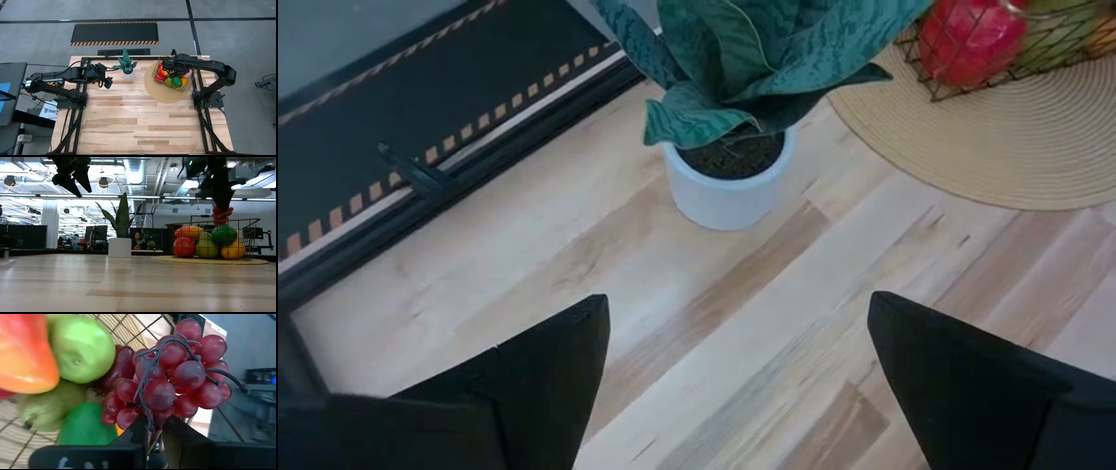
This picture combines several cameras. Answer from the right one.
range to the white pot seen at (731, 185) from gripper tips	18.7 cm
